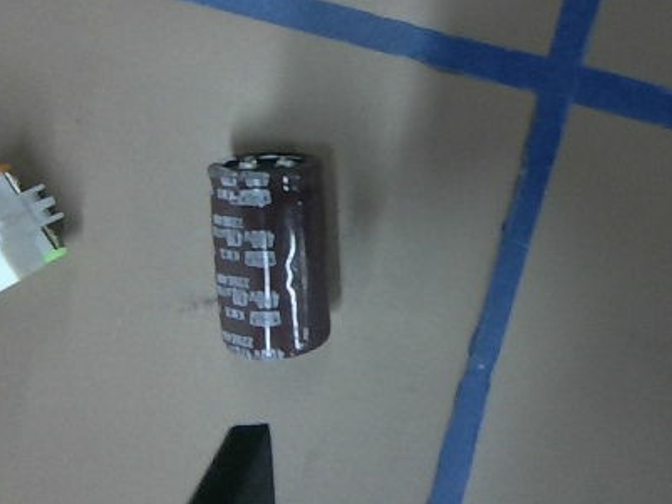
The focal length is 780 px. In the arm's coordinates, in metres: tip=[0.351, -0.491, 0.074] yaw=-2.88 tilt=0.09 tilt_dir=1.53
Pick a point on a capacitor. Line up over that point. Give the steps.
Capacitor: pixel (267, 196)
Spot straight below the gripper: (489, 307)
Error right in the picture ~ -0.059 m
Error up in the picture ~ 0.041 m
Picture right, in the arm's axes = (cos(yaw), sin(yaw)) = (cos(-2.88), sin(-2.88)) = (-0.966, -0.259)
Picture up, in the arm's axes = (-sin(yaw), cos(yaw)) = (0.259, -0.966)
Move = error right * picture right + error up * picture up = -0.059 * (-0.966, -0.259) + 0.041 * (0.259, -0.966) = (0.068, -0.024) m
New position = tip + move = (0.351, -0.491) + (0.068, -0.024) = (0.419, -0.515) m
Length of the move = sqrt(0.068**2 + (-0.024)**2) = 0.072 m
Lined up already (within 0.02 m)? 0.072 >= 0.02, so no
